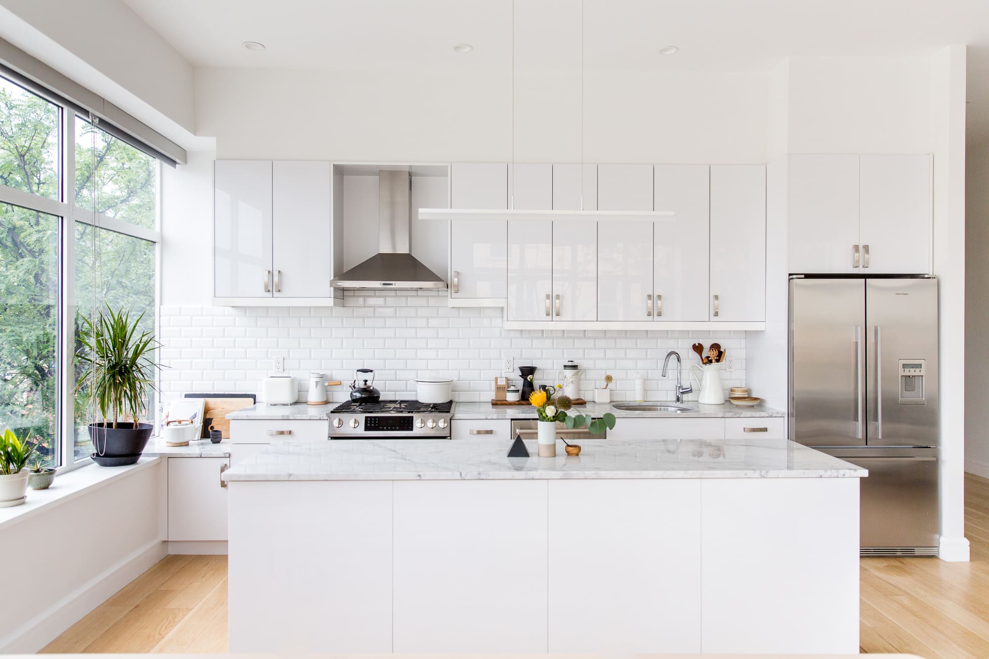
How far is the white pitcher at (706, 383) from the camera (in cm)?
402.3
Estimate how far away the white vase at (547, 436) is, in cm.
236.1
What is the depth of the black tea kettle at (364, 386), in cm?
396.7
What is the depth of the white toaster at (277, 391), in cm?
396.5
